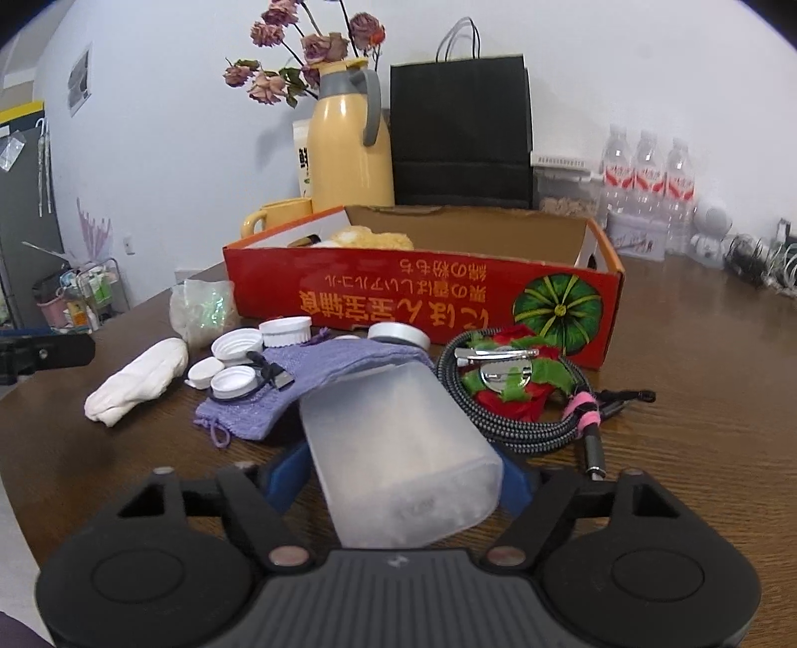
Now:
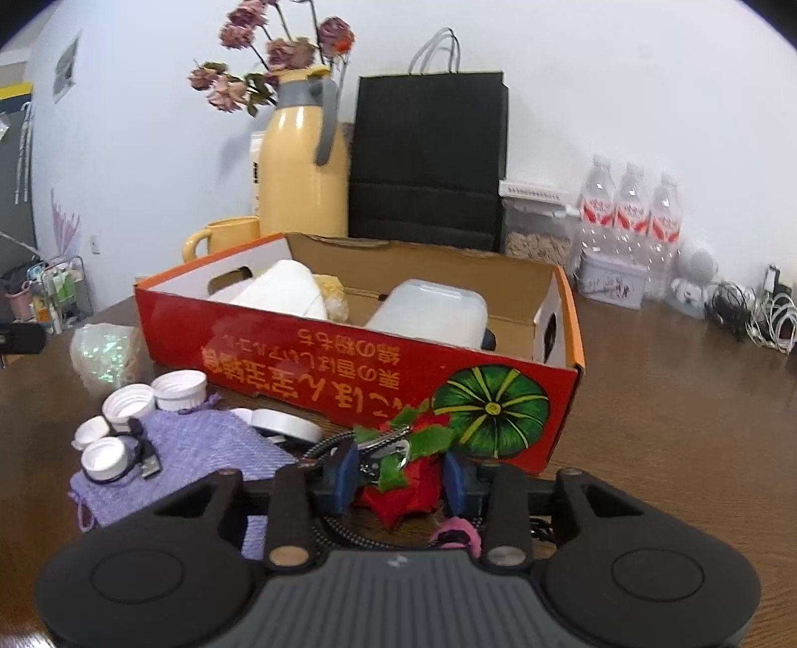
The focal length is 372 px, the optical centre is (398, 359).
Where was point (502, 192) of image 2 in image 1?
[533, 162]
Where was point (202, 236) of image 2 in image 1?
[258, 216]
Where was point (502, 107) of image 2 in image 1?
[525, 87]
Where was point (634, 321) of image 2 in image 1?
[660, 272]
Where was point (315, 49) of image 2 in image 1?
[348, 42]
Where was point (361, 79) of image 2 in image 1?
[392, 68]
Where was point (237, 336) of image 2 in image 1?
[339, 275]
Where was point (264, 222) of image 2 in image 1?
[317, 201]
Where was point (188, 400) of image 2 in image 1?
[299, 333]
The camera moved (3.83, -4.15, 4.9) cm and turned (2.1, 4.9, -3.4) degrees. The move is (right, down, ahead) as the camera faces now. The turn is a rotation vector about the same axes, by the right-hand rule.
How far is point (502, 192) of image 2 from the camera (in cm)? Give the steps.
Same point in image 1: (533, 162)
Lens distortion: too large to triangulate
Depth by eye: about 45.4 cm
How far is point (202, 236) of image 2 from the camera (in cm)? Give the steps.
Same point in image 1: (258, 216)
Lens distortion: too large to triangulate
Depth by eye: about 48.9 cm
